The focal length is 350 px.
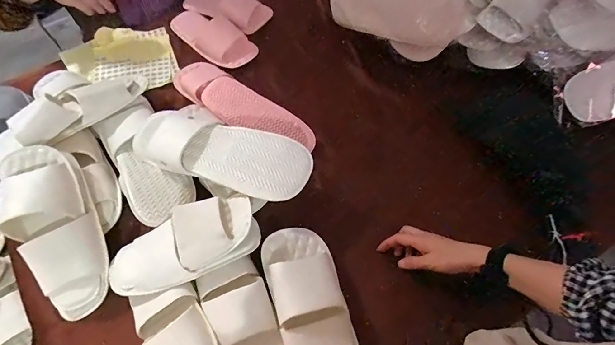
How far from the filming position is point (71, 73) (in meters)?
0.757

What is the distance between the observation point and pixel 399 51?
76.1 centimetres

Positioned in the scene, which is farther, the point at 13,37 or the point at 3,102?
the point at 13,37

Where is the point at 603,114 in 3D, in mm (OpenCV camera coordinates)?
(581, -115, 689)

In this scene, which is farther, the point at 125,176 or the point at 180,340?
the point at 125,176

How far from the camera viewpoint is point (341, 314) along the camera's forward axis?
1.712 ft

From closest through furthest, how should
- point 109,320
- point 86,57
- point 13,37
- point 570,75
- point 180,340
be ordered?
1. point 180,340
2. point 109,320
3. point 570,75
4. point 86,57
5. point 13,37

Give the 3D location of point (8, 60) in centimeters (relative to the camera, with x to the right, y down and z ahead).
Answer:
(-162.8, -61.2, 190.8)

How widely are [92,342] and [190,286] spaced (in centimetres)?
17.9

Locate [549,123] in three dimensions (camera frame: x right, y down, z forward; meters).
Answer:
(0.510, -0.102, 0.737)

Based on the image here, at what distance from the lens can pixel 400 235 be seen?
593 millimetres

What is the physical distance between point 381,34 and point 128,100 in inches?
21.26

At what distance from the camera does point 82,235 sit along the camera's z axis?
55.7cm

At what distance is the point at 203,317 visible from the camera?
522mm

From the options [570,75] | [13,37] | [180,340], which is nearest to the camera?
[180,340]

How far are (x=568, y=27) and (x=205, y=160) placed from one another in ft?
2.397

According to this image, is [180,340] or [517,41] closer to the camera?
[180,340]

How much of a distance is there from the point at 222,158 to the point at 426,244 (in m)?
0.354

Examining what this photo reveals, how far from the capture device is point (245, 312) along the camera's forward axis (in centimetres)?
52.6

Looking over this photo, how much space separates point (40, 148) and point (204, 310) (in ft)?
1.251

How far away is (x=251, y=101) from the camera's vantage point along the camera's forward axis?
2.221 ft

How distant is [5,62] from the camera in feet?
6.246

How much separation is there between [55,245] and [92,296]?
10.0 centimetres
